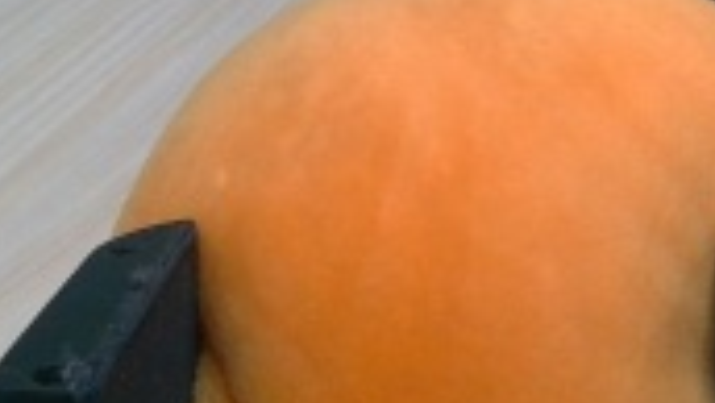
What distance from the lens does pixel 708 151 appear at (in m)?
0.091

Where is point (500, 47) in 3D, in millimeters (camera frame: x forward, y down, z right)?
(92, -16, 15)

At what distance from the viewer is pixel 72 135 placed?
243mm

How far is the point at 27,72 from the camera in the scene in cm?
26.3

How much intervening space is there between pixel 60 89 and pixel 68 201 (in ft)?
0.152

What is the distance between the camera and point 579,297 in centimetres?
8.4

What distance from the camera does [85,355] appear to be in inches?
2.73

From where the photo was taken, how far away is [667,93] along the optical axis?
0.299ft

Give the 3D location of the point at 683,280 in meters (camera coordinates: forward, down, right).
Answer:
(0.088, 0.008, 0.032)

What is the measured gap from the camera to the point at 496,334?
0.270 ft

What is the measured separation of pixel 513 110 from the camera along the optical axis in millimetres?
89

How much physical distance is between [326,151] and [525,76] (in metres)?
0.021

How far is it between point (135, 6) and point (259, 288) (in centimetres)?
21.7

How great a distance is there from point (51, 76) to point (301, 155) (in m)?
0.194

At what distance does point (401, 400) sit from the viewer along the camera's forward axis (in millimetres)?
83

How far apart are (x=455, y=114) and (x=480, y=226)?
0.012 metres

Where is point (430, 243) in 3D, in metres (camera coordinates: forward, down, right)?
(0.084, 0.004, 0.007)

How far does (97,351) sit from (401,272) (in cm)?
2.8
